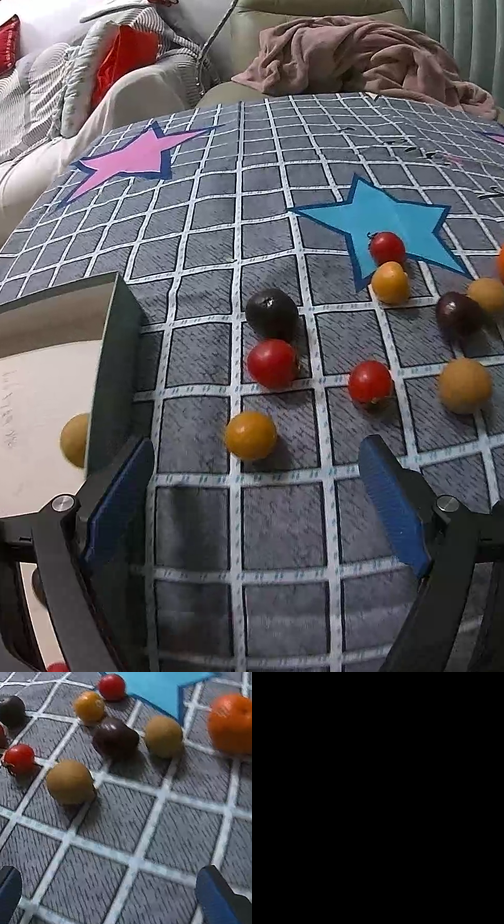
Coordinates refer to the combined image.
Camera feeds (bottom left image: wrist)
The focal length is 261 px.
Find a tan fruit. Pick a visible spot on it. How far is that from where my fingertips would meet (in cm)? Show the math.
Where the fingertips would meet: pixel (110, 873), depth ~ 12.9 cm
Tan fruit: pixel (69, 783), depth ~ 13.6 cm
Forward = object depth - fingertip depth = 13.6 - 12.9 = 0.7 cm
Right of the fingertips ~ -2.1 cm
Down from the fingertips ~ -4.6 cm
Straight-line distance = sqrt(forward**2 + right**2 + down**2) = sqrt(0.7**2 + (-2.1)**2 + (-4.6)**2) = 5.1 cm
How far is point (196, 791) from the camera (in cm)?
14.4
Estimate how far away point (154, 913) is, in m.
0.114
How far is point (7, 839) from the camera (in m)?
0.147
